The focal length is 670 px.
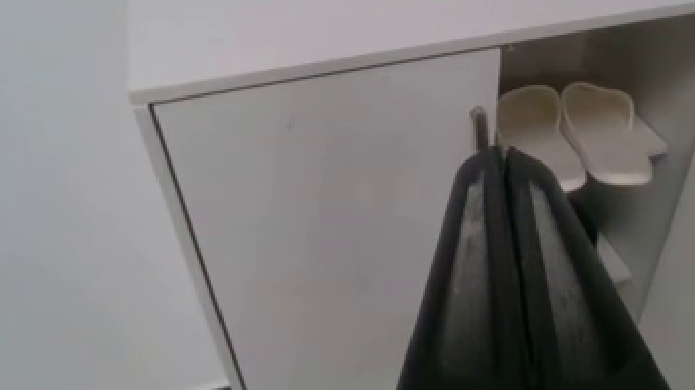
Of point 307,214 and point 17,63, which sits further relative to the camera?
point 17,63

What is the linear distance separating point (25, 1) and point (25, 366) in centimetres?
49.3

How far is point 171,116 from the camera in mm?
419

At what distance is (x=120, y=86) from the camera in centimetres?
69.1

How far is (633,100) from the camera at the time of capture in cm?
69.9

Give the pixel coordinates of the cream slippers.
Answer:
[584, 131]

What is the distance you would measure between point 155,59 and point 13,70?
304 mm

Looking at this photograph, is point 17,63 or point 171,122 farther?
point 17,63

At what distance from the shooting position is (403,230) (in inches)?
20.96

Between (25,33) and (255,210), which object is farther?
(25,33)

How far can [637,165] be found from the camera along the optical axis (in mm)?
614

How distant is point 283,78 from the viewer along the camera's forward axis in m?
0.421

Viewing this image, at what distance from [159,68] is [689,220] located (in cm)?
52.0

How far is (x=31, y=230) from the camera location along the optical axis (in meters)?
0.782

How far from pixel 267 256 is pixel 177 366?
1.769 feet

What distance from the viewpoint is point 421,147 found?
0.483m

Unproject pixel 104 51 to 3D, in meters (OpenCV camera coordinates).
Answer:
(-0.224, -0.134, 0.672)

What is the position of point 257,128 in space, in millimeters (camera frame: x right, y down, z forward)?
(-55, -42, 440)
